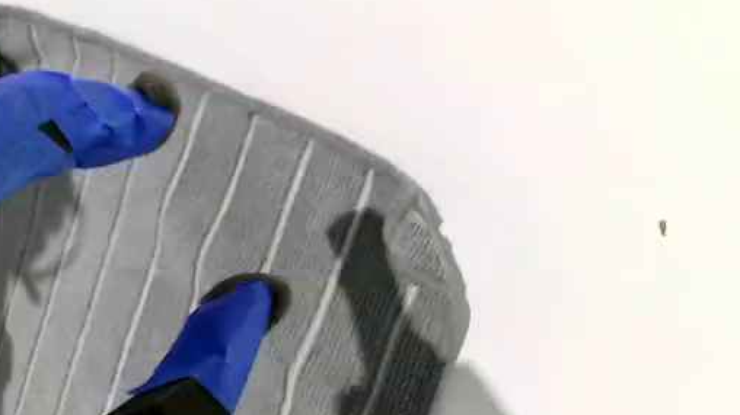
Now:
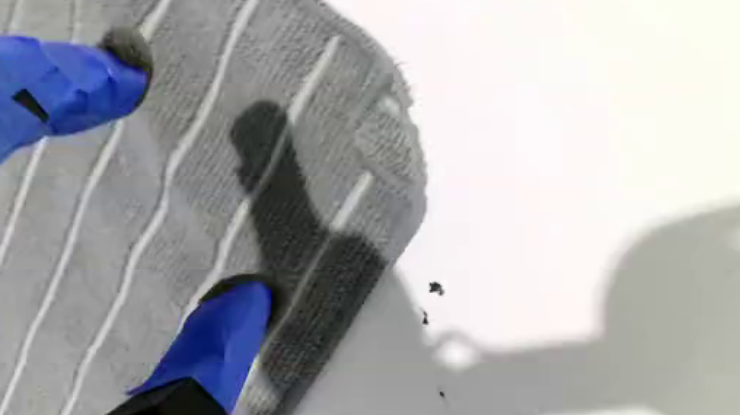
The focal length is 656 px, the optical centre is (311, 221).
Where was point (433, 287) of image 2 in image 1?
out of view
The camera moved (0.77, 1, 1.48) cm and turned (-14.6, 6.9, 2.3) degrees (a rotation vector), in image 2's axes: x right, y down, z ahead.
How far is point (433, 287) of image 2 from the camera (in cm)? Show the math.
In image 1: out of view, so can't triangulate
Depth: about 16.2 cm
